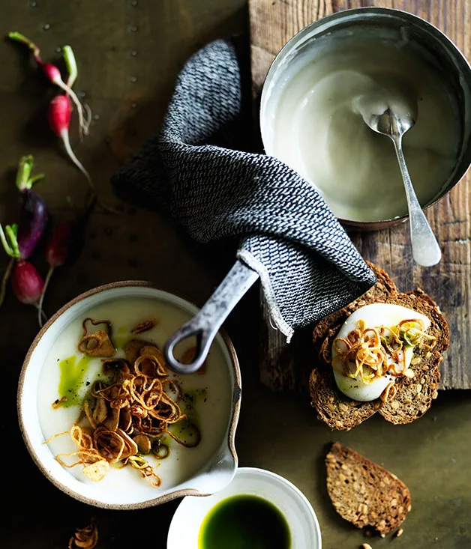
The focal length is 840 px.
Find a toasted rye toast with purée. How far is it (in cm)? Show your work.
Pixel: (405, 385)
Endpoints: (328, 425), (432, 299)
Size in pixels = √((432 - 328)² + (425 - 299)²) = 163 px
Physical size ≈ 14.0 cm
Depth = focal length · physical size / size in pixels = 840 · 14.0 / 163 = 72.1 cm
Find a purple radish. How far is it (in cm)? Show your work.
Pixel: (30, 210)
Endpoints: (28, 155), (29, 256)
Size in pixels = √((29 - 28)² + (256 - 155)²) = 101 px
Physical size ≈ 9.3 cm
Depth = focal length · physical size / size in pixels = 840 · 9.3 / 101 = 77.3 cm
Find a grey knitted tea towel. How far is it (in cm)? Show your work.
Pixel: (244, 195)
Endpoints: (170, 103), (334, 310)
Size in pixels = √((334 - 170)² + (310 - 103)²) = 264 px
Physical size ≈ 21.5 cm
Depth = focal length · physical size / size in pixels = 840 · 21.5 / 264 = 68.4 cm
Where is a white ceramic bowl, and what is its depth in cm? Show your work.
Pixel: (94, 490)
Endpoints: (42, 330), (213, 492)
Size in pixels = √((213 - 42)² + (492 - 330)²) = 236 px
Physical size ≈ 19.2 cm
Depth = focal length · physical size / size in pixels = 840 · 19.2 / 236 = 68.3 cm
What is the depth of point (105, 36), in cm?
80.8
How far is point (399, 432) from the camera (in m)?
0.787
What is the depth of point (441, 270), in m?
0.740
